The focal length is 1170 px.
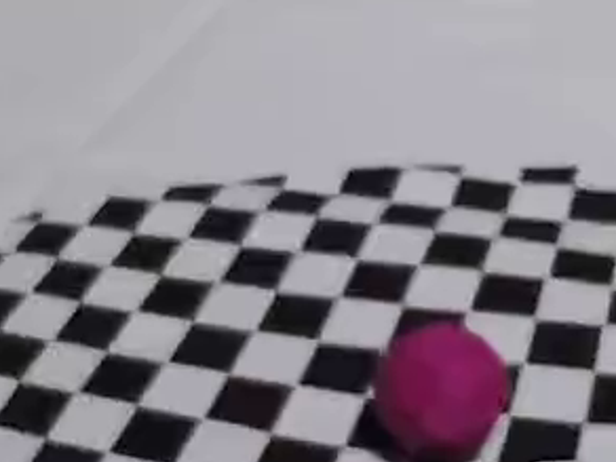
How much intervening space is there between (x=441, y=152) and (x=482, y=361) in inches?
6.09

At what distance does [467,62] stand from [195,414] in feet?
0.75

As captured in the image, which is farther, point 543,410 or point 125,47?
point 125,47

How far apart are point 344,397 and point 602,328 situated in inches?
3.04

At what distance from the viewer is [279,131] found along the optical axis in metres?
0.45

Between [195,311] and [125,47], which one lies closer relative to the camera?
[195,311]

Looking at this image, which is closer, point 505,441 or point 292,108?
point 505,441

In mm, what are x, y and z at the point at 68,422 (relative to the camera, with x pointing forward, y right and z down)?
(315, -68, 53)

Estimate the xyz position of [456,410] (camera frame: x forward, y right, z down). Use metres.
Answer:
(0.273, 0.035, 0.043)

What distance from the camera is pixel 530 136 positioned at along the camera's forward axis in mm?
425

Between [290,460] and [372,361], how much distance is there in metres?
0.04

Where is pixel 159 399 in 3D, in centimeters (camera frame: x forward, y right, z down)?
(32.0, -4.2, 4.7)

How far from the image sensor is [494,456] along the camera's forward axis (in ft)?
0.95

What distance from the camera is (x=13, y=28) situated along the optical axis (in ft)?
1.87

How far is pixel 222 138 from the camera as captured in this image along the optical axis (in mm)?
445

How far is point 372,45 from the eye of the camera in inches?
19.92

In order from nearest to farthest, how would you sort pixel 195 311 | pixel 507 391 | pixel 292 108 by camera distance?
pixel 507 391 → pixel 195 311 → pixel 292 108

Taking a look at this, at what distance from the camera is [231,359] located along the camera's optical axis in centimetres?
33.3

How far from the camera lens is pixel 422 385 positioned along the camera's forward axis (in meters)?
0.28

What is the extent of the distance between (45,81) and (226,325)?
21.2cm

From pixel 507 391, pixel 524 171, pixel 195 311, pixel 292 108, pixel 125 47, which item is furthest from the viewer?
pixel 125 47

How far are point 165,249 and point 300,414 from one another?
3.78 inches

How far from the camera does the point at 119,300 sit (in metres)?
0.36
